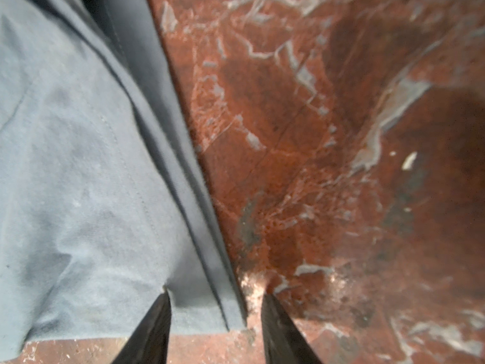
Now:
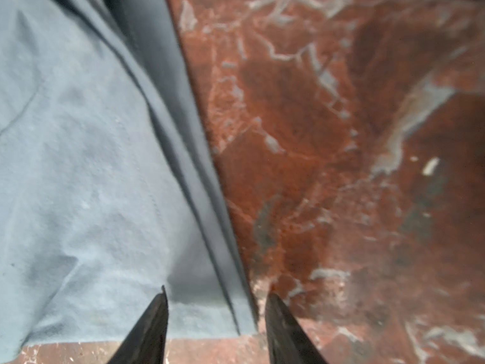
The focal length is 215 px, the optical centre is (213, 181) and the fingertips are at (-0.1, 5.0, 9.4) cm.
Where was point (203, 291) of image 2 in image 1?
[191, 287]
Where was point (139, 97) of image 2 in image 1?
[123, 97]
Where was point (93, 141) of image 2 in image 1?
[80, 141]
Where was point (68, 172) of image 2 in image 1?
[57, 172]
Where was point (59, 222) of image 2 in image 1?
[51, 221]
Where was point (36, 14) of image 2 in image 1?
[19, 18]
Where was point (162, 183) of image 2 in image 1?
[149, 181]
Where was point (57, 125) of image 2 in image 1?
[44, 126]
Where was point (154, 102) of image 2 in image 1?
[137, 100]
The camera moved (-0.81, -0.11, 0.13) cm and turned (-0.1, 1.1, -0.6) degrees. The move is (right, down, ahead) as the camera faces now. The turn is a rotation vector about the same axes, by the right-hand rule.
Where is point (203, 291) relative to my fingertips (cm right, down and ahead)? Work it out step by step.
Match in image 1: (191, 287)
Lens distortion: small
With the camera's turn undone = (191, 287) rotated by (0.1, -1.1, 0.6) degrees = (186, 287)
Shift in x = 186 - 203 = -17 px
Pixels from centre = 186 - 213 = -27 px
Depth = (focal length · move right - pixels from centre · move ahead) / shift = (215 · (-0.81) - (-27) · 0.13) / (-17) = (-174.15 - (-3.51)) / (-17) = -170.64 / (-17) = 10.0 cm
Right of the camera ≈ -0.5 cm
Down from the camera ≈ 4.8 cm
Offset = (right, down, depth) - fingertips = (-0.5, 4.8, 10.0) - (-0.1, 5.0, 9.4) = (-0.4, -0.2, 0.6) cm
Between the fingers? maybe
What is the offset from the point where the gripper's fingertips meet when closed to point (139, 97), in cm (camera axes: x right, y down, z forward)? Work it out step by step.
Match in image 1: (123, 97)
Lens distortion: small
With the camera's turn undone = (123, 97) rotated by (0.1, -1.1, 0.6) degrees = (119, 95)
Shift in x = 119 - 139 = -20 px
Pixels from centre = 119 - 213 = -94 px
Depth = (focal length · move right - pixels from centre · move ahead) / shift = (215 · (-0.81) - (-94) · 0.13) / (-20) = (-174.15 - (-12.22)) / (-20) = -161.93 / (-20) = 8.1 cm
Right of the camera ≈ -2.8 cm
Down from the camera ≈ -3.0 cm
Offset = (right, down, depth) - fingertips = (-2.8, -3.0, 8.1) - (-0.1, 5.0, 9.4) = (-2.7, -8.0, -1.3) cm
Between the fingers? no
